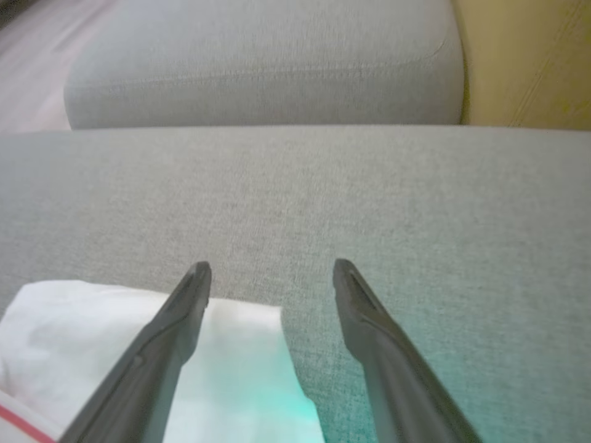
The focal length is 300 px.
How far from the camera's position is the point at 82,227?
0.606ft

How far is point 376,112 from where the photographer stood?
0.365m

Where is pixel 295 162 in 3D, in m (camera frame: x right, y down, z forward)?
(0.000, -0.039, 0.205)

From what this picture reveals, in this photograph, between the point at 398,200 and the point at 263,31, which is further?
the point at 263,31

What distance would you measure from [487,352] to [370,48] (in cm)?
33.3

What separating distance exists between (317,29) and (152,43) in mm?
220

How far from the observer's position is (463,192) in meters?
0.176

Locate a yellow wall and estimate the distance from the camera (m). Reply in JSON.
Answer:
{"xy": [562, 62], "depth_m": 0.269}

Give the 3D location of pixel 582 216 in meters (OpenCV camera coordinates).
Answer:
(0.144, -0.002, 0.161)

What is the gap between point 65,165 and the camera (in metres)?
0.236

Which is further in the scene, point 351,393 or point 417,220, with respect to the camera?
point 417,220

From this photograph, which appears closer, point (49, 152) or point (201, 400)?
point (201, 400)

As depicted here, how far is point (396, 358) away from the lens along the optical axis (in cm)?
7.0

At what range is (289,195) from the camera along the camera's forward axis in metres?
0.185

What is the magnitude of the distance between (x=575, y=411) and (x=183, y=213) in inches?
7.94

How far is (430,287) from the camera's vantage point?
0.461 feet

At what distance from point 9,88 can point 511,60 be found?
1797mm

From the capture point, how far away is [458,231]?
0.159 metres
